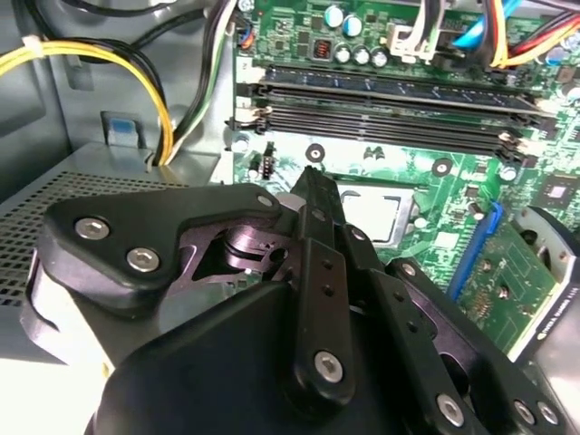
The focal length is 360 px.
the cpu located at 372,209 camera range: 22.5 cm
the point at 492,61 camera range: 15.0 cm
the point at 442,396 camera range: 6.9 cm
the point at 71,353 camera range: 7.3 cm
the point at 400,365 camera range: 7.5 cm
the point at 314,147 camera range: 21.1 cm
